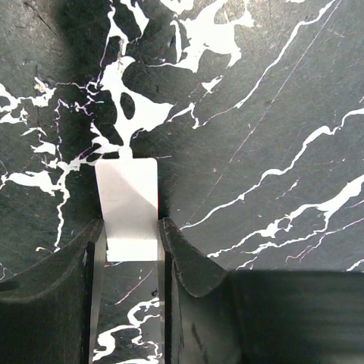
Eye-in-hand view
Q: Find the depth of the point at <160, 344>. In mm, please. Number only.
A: 231
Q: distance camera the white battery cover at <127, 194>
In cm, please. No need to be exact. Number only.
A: 13
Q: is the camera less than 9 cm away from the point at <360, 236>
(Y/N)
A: N
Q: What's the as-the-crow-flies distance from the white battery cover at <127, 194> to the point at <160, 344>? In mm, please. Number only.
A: 146
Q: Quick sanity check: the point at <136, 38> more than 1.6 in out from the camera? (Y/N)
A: Y
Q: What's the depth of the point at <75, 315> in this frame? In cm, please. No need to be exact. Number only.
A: 8
